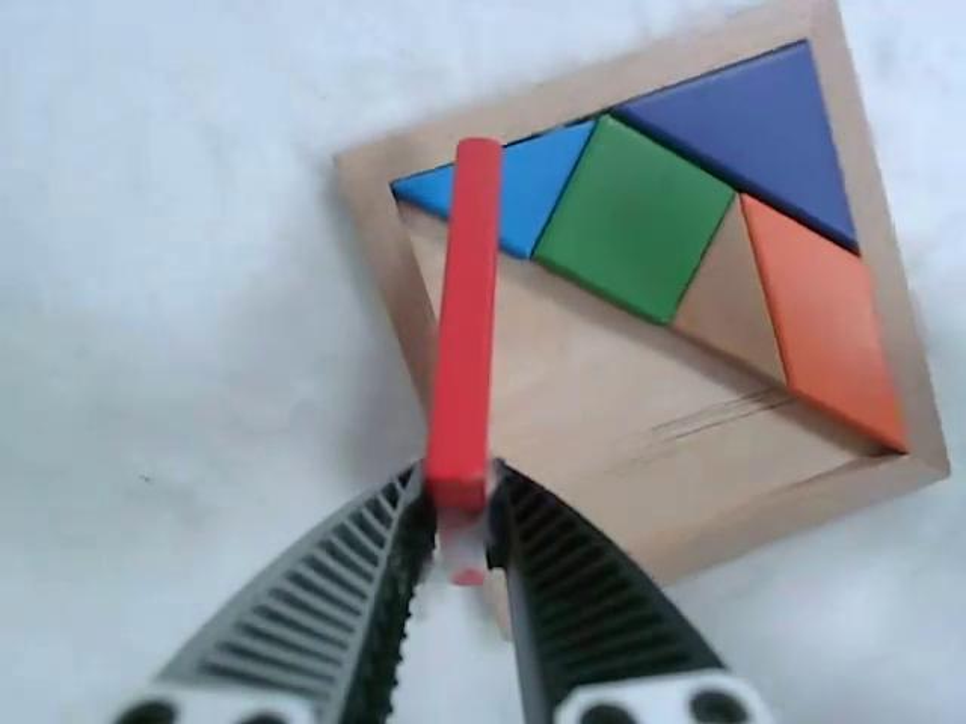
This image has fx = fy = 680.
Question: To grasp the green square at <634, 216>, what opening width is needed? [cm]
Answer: approximately 3.3cm

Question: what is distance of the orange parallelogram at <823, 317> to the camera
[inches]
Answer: approximately 5.9in

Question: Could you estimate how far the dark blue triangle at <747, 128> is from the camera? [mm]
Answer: approximately 140mm

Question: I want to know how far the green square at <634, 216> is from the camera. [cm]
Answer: approximately 14.3cm

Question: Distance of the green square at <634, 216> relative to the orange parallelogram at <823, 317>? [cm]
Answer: approximately 4.7cm

